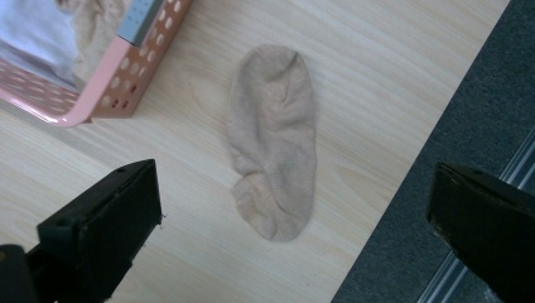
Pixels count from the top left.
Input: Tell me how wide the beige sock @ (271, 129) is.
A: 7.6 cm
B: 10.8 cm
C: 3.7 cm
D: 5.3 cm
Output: A: 7.6 cm
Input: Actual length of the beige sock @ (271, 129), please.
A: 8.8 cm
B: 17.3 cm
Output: B: 17.3 cm
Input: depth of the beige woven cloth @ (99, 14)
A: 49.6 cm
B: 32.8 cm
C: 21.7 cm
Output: C: 21.7 cm
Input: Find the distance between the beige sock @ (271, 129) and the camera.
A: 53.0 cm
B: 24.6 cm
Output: B: 24.6 cm
